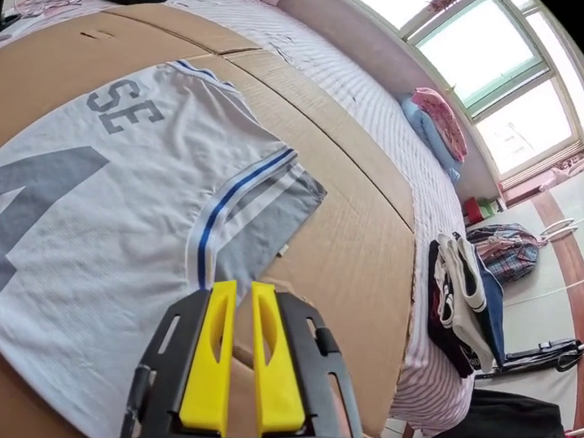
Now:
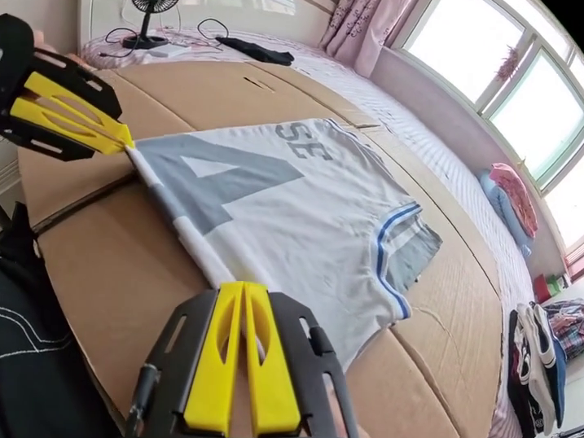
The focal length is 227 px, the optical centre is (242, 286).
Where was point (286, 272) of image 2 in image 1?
[76, 316]
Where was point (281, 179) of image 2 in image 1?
[75, 181]
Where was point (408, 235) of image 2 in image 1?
[271, 195]
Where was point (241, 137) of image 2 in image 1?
[39, 133]
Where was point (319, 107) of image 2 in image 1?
[179, 46]
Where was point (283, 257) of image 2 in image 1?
[71, 300]
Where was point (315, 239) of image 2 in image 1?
[111, 258]
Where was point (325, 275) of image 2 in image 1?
[124, 306]
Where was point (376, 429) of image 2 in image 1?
out of view
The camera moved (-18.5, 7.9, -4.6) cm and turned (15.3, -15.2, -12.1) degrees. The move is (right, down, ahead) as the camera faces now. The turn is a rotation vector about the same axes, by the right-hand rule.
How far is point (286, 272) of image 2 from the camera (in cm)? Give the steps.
In image 1: (76, 316)
Lens distortion: too large to triangulate
Estimated depth ≈ 28.1 cm
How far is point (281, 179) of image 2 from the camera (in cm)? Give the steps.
In image 1: (75, 181)
Lens distortion: too large to triangulate
Estimated depth ≈ 35.3 cm
